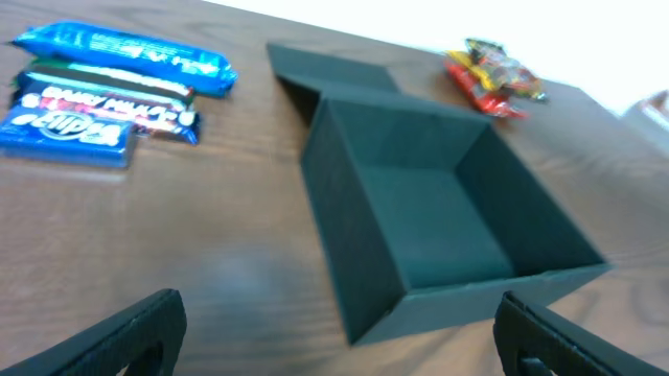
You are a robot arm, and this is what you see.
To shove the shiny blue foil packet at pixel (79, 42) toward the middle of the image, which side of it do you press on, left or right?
Left.

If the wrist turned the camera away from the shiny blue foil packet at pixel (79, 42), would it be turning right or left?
Right.

